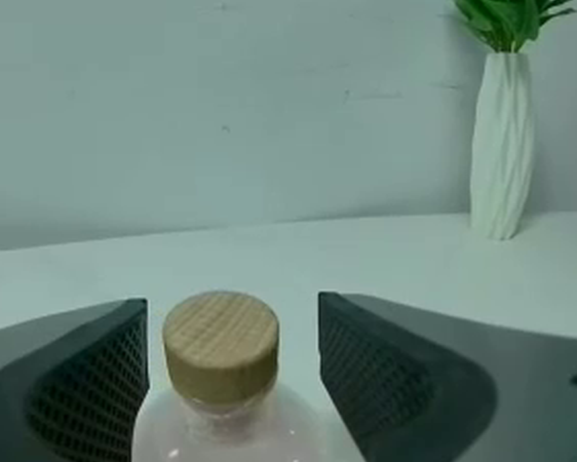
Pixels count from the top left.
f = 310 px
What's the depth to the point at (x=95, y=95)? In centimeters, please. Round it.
Its depth is about 28 centimeters.

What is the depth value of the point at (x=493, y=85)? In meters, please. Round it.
It's roughly 0.30 meters from the lens.

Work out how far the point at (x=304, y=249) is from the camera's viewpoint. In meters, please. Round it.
0.35 meters.

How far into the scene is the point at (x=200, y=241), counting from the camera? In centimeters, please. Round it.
The camera is 35 centimeters from the point at (x=200, y=241).

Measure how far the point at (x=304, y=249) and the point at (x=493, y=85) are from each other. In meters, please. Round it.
Roughly 0.28 meters.

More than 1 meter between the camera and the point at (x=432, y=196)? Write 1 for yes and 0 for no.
0

